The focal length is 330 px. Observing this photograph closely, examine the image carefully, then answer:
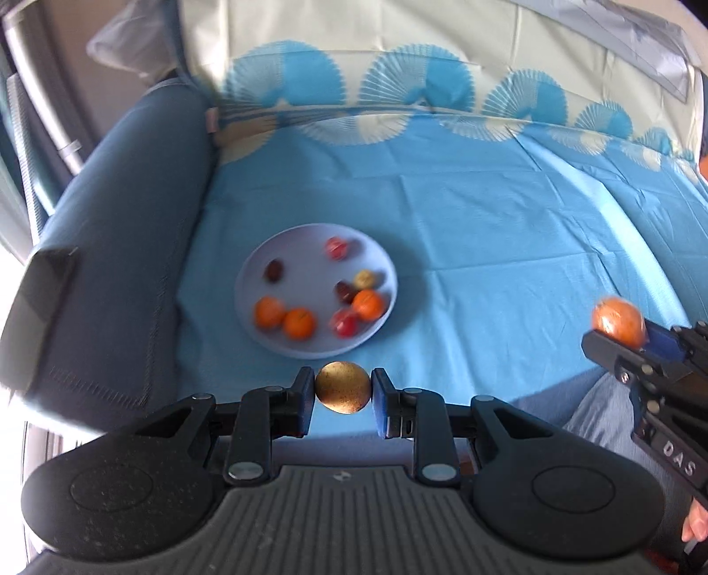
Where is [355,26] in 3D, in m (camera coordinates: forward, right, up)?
(0.494, 0.020, 0.536)

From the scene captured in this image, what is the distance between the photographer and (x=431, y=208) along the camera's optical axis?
19.86 inches

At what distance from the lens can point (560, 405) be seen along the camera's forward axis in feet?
1.05

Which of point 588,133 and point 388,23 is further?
point 588,133

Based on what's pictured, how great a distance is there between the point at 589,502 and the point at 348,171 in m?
0.58

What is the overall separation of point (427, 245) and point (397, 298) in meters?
0.10

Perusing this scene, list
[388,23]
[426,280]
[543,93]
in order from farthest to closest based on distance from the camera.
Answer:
[543,93]
[388,23]
[426,280]

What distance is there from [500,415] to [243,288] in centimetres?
35.9

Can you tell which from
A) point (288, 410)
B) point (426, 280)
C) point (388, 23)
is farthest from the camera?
point (388, 23)

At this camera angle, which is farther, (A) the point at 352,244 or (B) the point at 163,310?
(A) the point at 352,244

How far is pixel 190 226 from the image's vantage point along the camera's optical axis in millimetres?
484

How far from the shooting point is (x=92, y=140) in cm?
72.1

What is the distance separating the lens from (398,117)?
63.4cm

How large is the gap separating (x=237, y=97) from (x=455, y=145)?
465mm

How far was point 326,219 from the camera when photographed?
1.623 feet

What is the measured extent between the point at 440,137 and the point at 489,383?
0.51 metres

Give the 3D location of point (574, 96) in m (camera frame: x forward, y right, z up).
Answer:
(0.583, 0.599, 0.519)

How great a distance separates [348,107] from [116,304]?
584 mm

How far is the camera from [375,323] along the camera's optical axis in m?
0.38

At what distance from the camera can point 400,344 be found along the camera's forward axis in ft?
1.25

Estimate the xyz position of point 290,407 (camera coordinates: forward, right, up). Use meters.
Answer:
(0.101, -0.018, -0.036)

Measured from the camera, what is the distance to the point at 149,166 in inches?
15.58

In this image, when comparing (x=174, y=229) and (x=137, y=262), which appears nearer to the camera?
(x=137, y=262)
